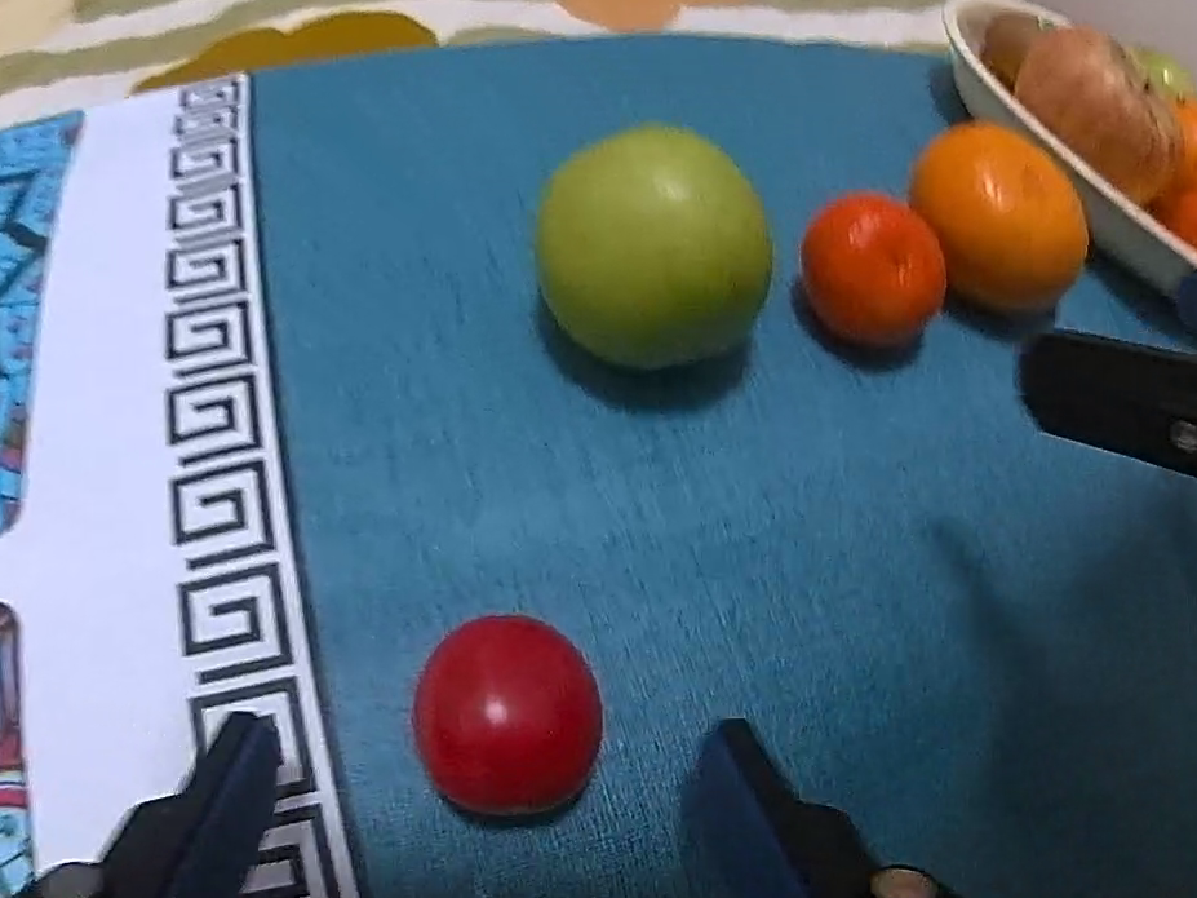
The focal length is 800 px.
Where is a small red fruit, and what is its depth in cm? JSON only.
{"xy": [506, 713], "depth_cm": 11.8}
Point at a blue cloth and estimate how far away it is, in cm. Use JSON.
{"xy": [949, 536], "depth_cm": 16.4}
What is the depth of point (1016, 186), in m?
0.165
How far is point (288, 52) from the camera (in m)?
0.547
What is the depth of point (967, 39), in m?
0.249
